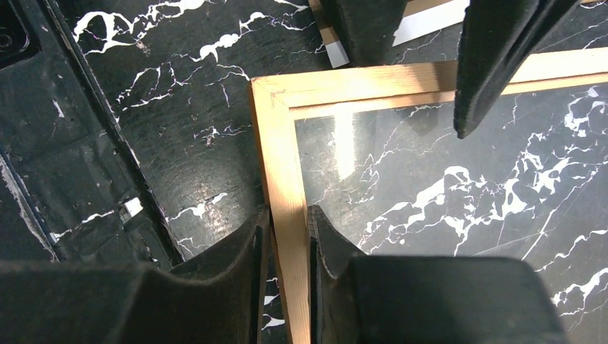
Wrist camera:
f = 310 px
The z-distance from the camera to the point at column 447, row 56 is 0.232 m.
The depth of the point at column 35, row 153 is 0.202 m.
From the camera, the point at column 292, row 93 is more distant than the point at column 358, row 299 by 0.104 m.
